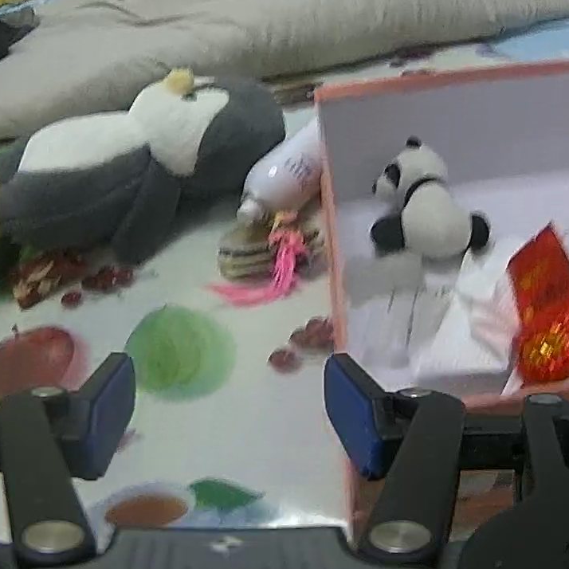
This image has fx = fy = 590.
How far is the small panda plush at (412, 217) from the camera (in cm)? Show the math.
Physical span ≈ 7.4 cm
Edge pixels: (374, 246), (448, 192)
Apparent span = √((448 - 374)² + (246 - 192)²) = 92 px
Distance = focal length × physical span / apparent span = 590 × 7.4 / 92 = 47.5 cm
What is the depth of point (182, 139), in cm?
53.4
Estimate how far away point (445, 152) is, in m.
0.517
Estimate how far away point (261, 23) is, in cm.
76.4
